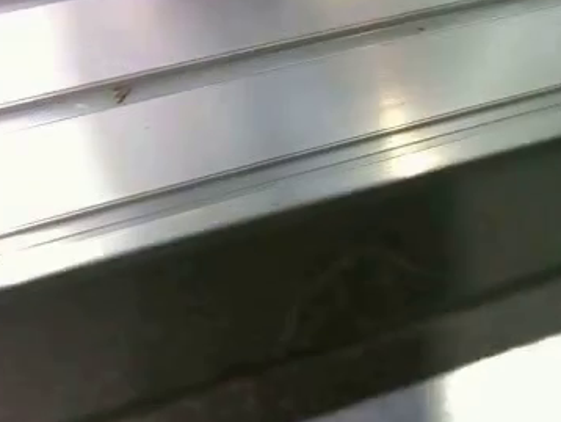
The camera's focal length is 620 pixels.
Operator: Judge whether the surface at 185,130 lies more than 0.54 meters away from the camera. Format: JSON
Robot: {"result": false}
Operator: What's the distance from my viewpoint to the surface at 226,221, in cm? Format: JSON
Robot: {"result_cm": 21.1}
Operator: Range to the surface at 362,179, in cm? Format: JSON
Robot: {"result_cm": 21.9}
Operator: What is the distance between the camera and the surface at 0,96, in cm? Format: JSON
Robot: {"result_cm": 21.5}
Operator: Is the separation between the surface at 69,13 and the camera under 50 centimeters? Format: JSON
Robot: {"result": true}
